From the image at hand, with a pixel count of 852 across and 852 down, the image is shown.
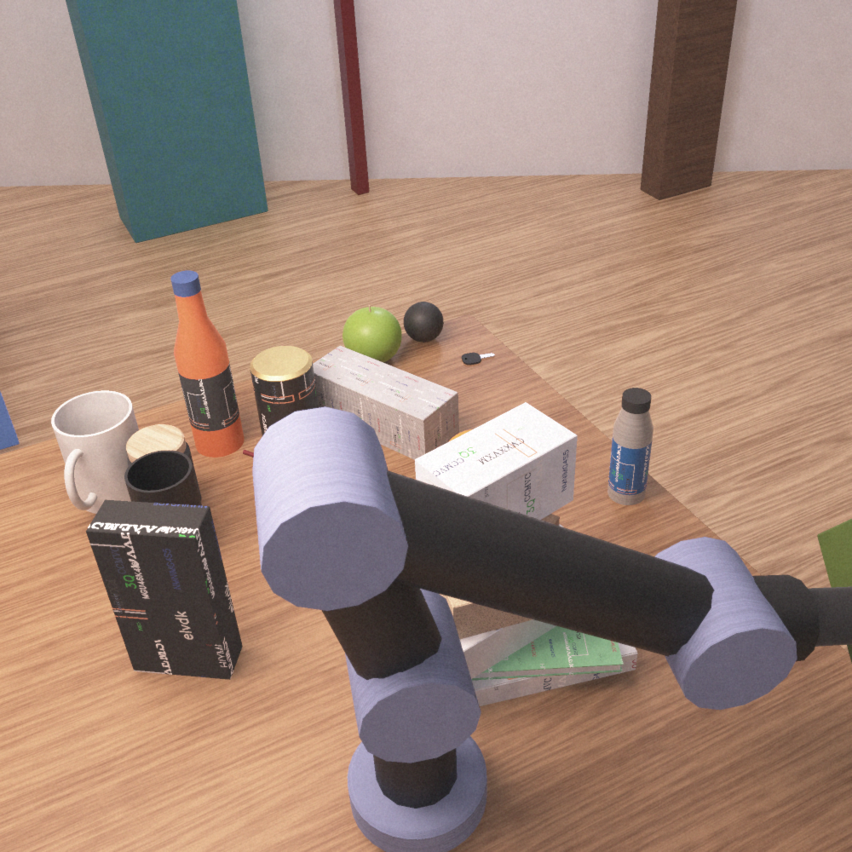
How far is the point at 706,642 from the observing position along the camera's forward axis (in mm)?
671

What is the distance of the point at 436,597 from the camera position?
730mm

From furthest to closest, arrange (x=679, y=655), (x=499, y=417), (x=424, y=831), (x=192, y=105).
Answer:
(x=192, y=105), (x=499, y=417), (x=424, y=831), (x=679, y=655)

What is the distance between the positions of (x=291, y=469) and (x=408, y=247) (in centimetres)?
262.4

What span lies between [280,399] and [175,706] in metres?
0.385

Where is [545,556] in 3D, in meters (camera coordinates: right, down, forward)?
(0.078, 0.085, 0.632)

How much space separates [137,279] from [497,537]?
2641mm

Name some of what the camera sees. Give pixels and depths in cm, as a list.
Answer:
- ball (423,321): 133.6 cm
- key (474,358): 133.1 cm

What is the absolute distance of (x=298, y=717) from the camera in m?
0.875

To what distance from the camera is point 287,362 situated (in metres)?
1.145

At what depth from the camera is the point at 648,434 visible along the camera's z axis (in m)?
1.030

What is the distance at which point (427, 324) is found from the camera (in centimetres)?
133.7

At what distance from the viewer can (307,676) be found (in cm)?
91.1

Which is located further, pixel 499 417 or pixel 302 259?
pixel 302 259

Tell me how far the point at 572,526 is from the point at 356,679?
0.434 meters

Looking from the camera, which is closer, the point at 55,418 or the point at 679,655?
the point at 679,655

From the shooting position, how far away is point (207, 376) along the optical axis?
3.657ft

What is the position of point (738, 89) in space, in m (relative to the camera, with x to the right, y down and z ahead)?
(1.070, -1.155, 3.325)
